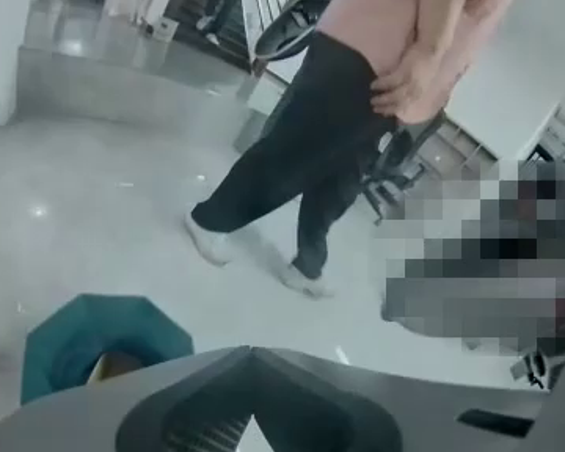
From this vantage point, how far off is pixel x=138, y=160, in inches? The camera is 36 inches from pixel x=138, y=160.
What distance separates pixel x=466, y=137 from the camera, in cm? 234 centimeters from the camera.
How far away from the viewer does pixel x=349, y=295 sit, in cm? Around 111 centimeters.
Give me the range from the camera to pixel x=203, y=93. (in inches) 46 inches from the camera.
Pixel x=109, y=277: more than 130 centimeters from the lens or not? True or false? false
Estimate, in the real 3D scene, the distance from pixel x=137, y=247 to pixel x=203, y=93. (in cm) approx 96 centimeters
